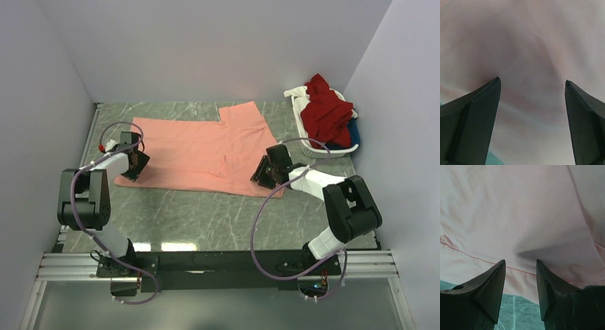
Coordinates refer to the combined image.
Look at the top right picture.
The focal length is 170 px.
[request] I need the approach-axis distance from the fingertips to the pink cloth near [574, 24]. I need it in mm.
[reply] 47 millimeters
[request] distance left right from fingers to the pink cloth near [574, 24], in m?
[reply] Right 0.038 meters
